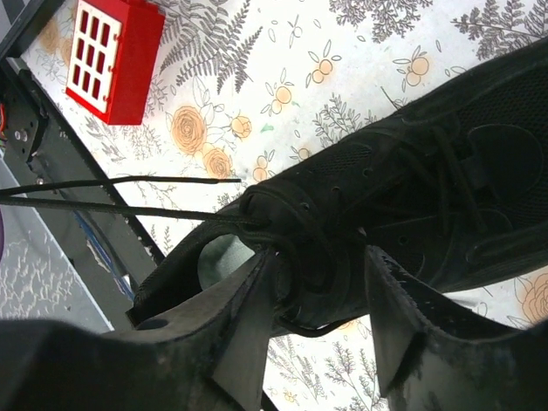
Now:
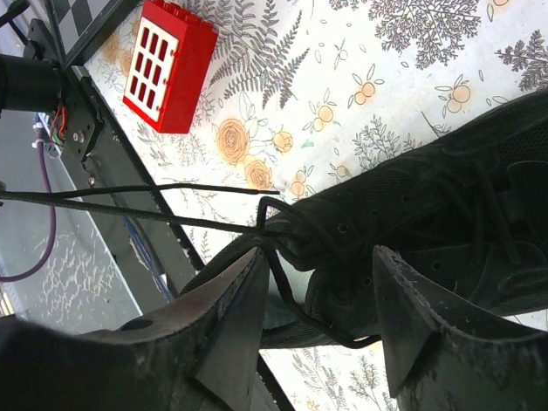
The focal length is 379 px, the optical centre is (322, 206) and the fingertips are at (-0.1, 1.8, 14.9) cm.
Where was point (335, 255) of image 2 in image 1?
[299, 236]
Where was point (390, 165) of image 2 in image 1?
[350, 139]
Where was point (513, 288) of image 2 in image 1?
[481, 258]
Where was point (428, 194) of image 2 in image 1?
[390, 166]
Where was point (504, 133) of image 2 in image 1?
[464, 98]
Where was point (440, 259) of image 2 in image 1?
[406, 233]
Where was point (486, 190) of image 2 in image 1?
[448, 158]
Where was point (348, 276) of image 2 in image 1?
[319, 260]
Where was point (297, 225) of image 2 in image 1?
[259, 209]
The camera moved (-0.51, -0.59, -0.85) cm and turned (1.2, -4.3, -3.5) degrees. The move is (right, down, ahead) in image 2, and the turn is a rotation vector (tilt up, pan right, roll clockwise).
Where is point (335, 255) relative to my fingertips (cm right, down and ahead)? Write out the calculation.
Same point in image 1: (299, 236)
Lens distortion: small
Without the rotation = (299, 236) rotated by (-1.2, 4.3, 3.5) degrees = (325, 243)
Parallax in y = 243 − 255 = -12 px
Pixels from centre = 243 − 206 = 37 px
Depth = (focal length × move down − pixels from centre × move ahead) ÷ parallax = (379 × (-0.59) − 37 × (-0.85)) ÷ (-12) = (-223.61 − (-31.45)) ÷ (-12) = -192.16 ÷ (-12) = 16.0 cm
Right of the camera = (x − centre x) × depth ÷ focal length = (335 − 322) × 16.0 ÷ 379 = 0.5 cm
Down from the camera = (y − centre y) × depth ÷ focal length = (255 − 206) × 16.0 ÷ 379 = 2.1 cm
Offset = (right, down, depth) − fingertips = (0.5, 2.1, 16.0) − (-0.1, 1.8, 14.9) = (0.6, 0.3, 1.1) cm
Would closing now pinch that exact spot? maybe
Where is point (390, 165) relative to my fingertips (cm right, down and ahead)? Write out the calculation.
Same point in image 1: (350, 139)
Lens distortion: small
Without the rotation = (350, 139) rotated by (-1.2, 4.3, 3.5) degrees = (382, 149)
Parallax in y = 149 − 165 = -16 px
Pixels from centre = 149 − 206 = -57 px
Depth = (focal length × move down − pixels from centre × move ahead) ÷ parallax = (379 × (-0.59) − (-57) × (-0.85)) ÷ (-16) = (-223.61 − 48.45) ÷ (-16) = -272.06 ÷ (-16) = 17.0 cm
Right of the camera = (x − centre x) × depth ÷ focal length = (390 − 322) × 17.0 ÷ 379 = 3.1 cm
Down from the camera = (y − centre y) × depth ÷ focal length = (165 − 206) × 17.0 ÷ 379 = -1.8 cm
Offset = (right, down, depth) − fingertips = (3.1, -1.8, 17.0) − (-0.1, 1.8, 14.9) = (3.2, -3.6, 2.1) cm
Would closing now pinch that exact spot? no
